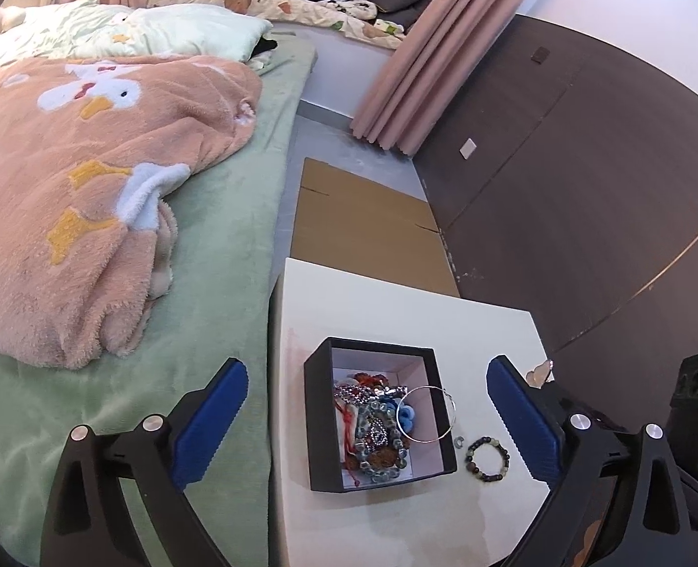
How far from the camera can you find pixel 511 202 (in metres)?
0.997

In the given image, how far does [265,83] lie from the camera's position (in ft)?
1.981

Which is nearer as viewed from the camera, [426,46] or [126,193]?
[126,193]

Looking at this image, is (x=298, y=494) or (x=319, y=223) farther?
(x=319, y=223)

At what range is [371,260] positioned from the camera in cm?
107.7

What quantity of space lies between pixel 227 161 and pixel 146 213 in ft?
0.681

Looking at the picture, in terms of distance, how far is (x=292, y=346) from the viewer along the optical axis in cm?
27.4

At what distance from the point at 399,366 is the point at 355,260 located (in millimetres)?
783

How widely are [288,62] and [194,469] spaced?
1.058m

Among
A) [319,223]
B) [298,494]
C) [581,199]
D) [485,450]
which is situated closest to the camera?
[298,494]

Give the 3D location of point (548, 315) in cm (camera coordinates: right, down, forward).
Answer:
(60.8, 10.2, 77.7)

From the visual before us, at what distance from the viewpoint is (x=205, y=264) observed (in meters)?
0.283

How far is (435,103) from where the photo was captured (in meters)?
1.385

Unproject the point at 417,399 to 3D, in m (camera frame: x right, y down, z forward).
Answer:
(0.063, 0.108, 0.263)

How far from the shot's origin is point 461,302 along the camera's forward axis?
422 mm

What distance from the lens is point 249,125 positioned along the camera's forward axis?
42.9 cm

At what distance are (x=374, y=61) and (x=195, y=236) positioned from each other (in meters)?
1.544

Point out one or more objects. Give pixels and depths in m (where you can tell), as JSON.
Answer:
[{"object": "small ring", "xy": [459, 442]}, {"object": "pink duck blanket", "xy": [84, 175]}, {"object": "dark wall panel", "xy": [587, 180], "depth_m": 0.689}, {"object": "green sheet", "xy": [218, 236], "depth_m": 0.310}, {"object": "dark beaded bracelet", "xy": [488, 457]}, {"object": "black jewelry box", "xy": [318, 418], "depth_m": 0.214}]
